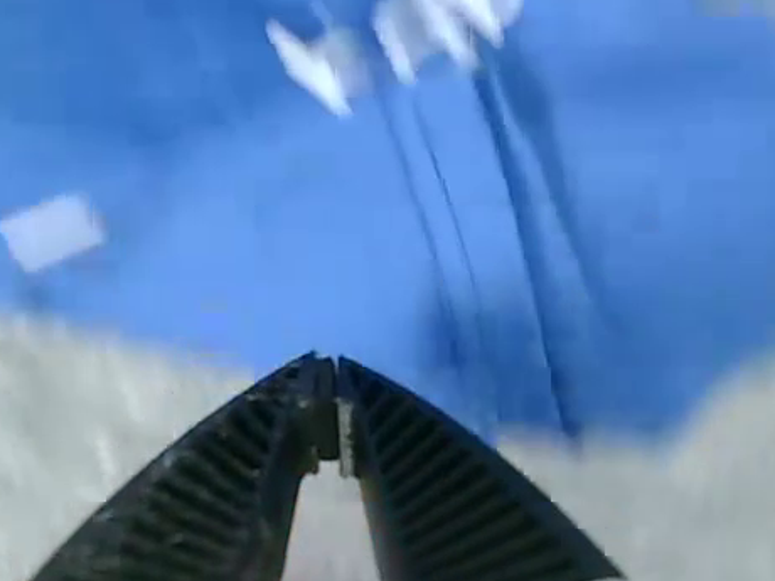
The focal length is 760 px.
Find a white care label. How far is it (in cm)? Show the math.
Position in the image: (54, 231)
Opposite edges: (39, 204), (63, 260)
Size in pixels = √((63 - 39)² + (260 - 204)²) = 61 px
Physical size ≈ 1.3 cm
Depth = focal length × physical size / size in pixels = 760 × 1.3 / 61 = 16.2 cm
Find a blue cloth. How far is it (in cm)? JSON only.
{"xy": [555, 236], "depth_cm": 16.9}
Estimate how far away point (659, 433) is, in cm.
19.2
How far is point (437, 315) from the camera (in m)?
0.179
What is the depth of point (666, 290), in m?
0.174
